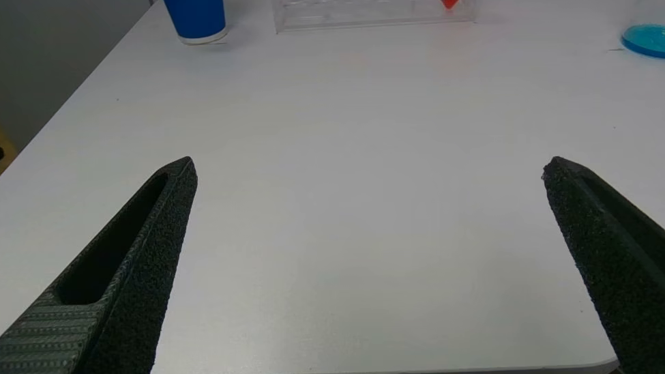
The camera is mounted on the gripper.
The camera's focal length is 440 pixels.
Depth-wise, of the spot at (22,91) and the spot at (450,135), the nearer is the spot at (450,135).
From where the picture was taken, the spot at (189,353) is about 0.23 m away.
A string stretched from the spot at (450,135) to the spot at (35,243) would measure 0.31 m.
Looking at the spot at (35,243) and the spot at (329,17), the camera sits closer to the spot at (35,243).
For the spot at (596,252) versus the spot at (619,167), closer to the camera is the spot at (596,252).
